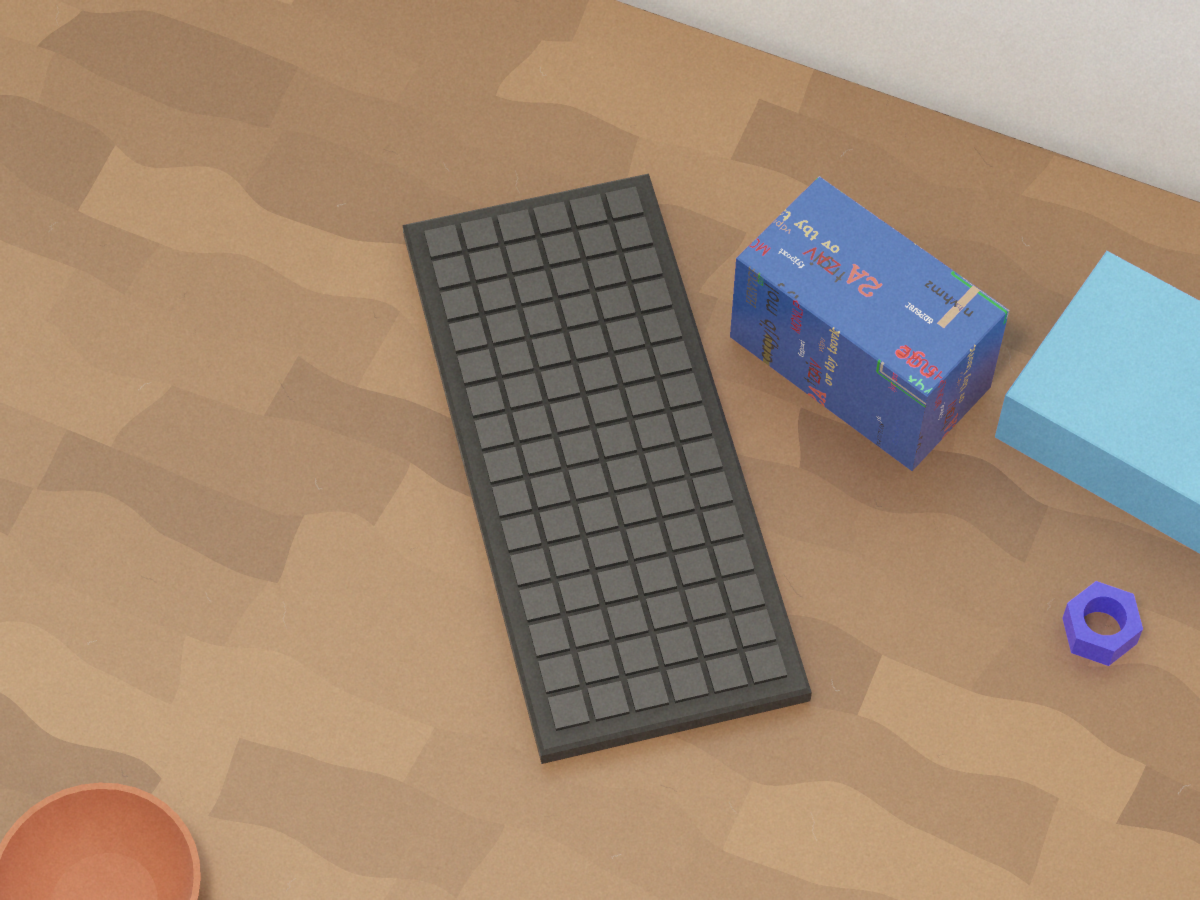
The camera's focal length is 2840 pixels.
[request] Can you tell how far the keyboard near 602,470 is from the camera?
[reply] 1.38 m
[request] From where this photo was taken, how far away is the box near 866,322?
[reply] 1.35 m
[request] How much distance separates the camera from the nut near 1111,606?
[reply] 1.35 m
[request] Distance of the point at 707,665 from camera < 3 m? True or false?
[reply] true
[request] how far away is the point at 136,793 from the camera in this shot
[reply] 1.28 m
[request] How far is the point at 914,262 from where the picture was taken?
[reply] 1.37 m
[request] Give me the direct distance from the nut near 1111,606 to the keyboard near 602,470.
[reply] 0.25 m
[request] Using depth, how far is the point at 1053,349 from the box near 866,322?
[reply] 0.10 m
